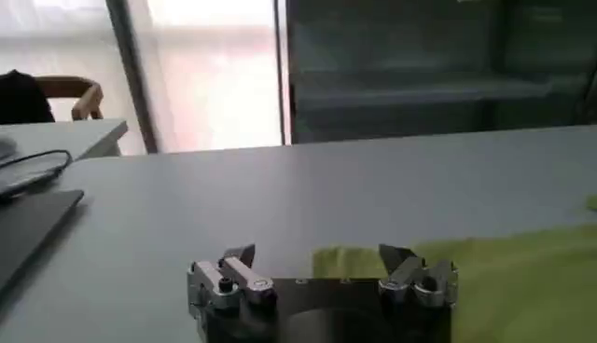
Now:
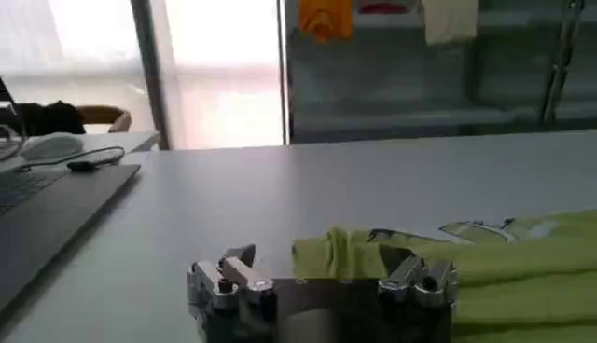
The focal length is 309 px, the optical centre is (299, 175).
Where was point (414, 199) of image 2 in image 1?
[523, 274]
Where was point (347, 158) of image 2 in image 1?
[385, 173]
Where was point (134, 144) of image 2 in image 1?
[87, 144]
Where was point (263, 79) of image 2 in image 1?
[256, 44]
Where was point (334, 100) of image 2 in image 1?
[339, 68]
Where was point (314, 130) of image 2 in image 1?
[319, 107]
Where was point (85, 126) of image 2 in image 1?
[48, 100]
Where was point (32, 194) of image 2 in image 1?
out of view
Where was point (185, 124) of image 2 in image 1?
[168, 96]
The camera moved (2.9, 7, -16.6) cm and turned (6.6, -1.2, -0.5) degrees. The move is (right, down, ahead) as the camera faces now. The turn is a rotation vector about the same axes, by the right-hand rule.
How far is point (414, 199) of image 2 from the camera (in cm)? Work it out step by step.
Same point in image 1: (523, 274)
Lens distortion: small
With the camera's turn undone = (523, 274) rotated by (-6.6, 1.2, 0.5) degrees = (543, 319)
Shift in x = 543 - 414 = 129 px
Pixels from centre = 543 - 299 = 244 px
Depth = (focal length * move right - pixels from centre * move ahead) / shift = (309 * 2.9 - 244 * (-16.6)) / 129 = (896.1 - (-4050.4)) / 129 = 4946.5 / 129 = 38.3 cm
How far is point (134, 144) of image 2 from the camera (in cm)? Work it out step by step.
Same point in image 1: (87, 144)
Lens distortion: small
With the camera's turn undone = (87, 144) rotated by (-6.6, 1.2, 0.5) degrees = (98, 178)
Shift in x = 98 - 134 = -36 px
Pixels from centre = 98 - 299 = -201 px
Depth = (focal length * move right - pixels from centre * move ahead) / shift = (309 * 2.9 - (-201) * (-16.6)) / (-36) = (896.1 - 3336.6) / (-36) = -2440.5 / (-36) = 67.8 cm
